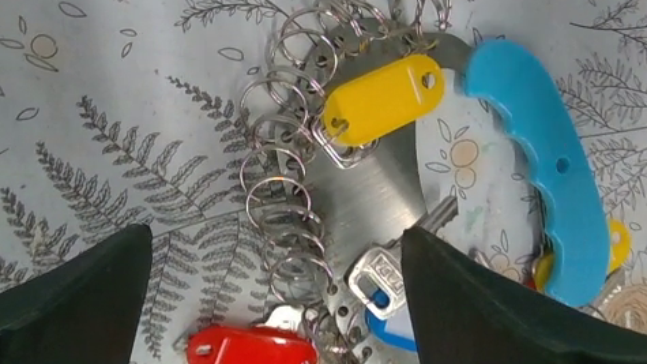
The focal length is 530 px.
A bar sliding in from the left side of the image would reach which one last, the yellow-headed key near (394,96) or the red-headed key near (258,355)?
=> the yellow-headed key
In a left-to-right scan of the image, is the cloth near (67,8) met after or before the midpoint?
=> before
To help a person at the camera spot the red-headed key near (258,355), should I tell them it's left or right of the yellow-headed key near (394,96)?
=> left
